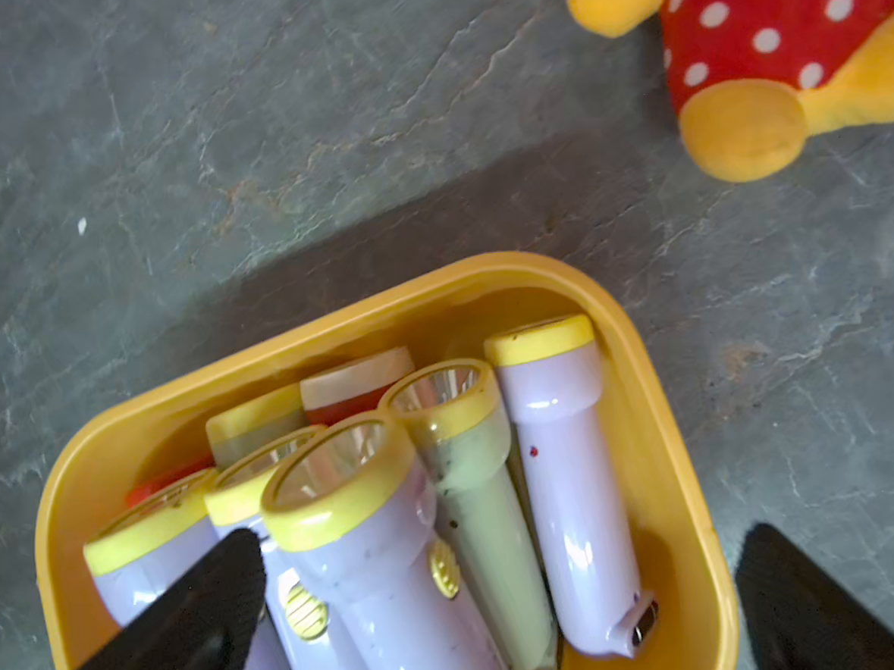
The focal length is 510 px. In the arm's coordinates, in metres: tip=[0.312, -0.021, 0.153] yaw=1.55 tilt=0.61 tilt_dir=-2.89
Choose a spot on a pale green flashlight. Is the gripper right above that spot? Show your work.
Pale green flashlight: at (475, 495)
Where the gripper would land: (547, 446)
Error right in the image ≈ -0.025 m
Error up in the image ≈ -0.014 m
Image right, in the arm's axes = (cos(yaw), sin(yaw)) = (cos(1.55), sin(1.55)) = (0.021, 1.000)
Image up, in the arm's axes = (-sin(yaw), cos(yaw)) = (-1.000, 0.021)
Move = error right · image right + error up · image up = -0.025 · (0.021, 1.000) + (-0.014) · (-1.000, 0.021) = (0.013, -0.025) m
Target = tip + move = (0.312, -0.021) + (0.013, -0.025) = (0.325, -0.046) m
Length of the move = √(0.013² + (-0.025)²) = 0.028 m
Lined up (within 0.02 m)? 0.028 ≥ 0.02, so no
